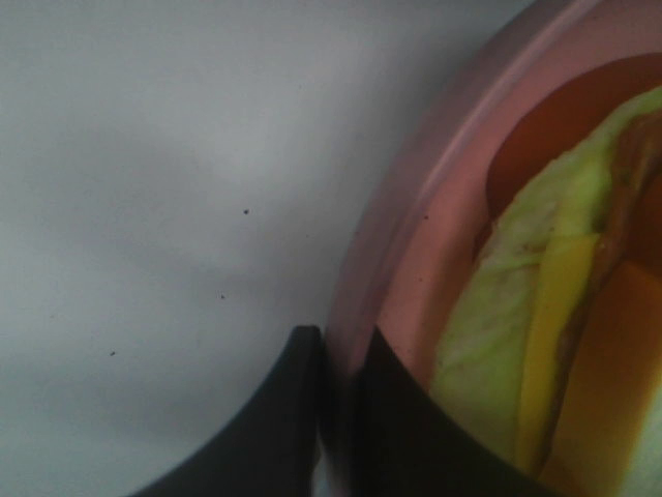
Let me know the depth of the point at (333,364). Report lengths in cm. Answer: 10.3 centimetres
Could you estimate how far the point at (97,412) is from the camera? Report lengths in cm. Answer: 19.8 centimetres
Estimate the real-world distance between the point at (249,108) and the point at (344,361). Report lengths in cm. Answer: 11.0 centimetres
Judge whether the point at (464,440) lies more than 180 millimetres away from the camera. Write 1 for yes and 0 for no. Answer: 0
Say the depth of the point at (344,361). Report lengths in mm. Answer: 103 millimetres
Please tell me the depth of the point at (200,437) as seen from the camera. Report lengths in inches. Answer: 8.7 inches
